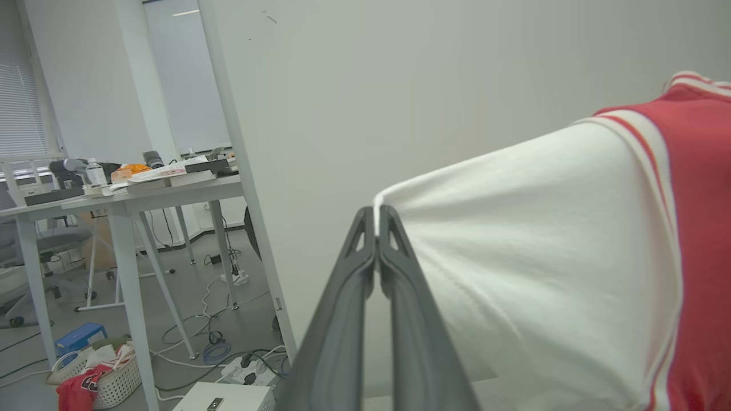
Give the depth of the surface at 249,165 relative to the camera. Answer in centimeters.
56.0
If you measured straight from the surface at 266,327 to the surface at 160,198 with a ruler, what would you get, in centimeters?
85.0
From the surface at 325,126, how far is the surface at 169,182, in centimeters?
45.9
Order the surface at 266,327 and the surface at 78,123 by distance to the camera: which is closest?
surface at 266,327
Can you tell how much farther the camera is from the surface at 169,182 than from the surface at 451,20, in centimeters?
21.6
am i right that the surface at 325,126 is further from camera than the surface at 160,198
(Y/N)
N
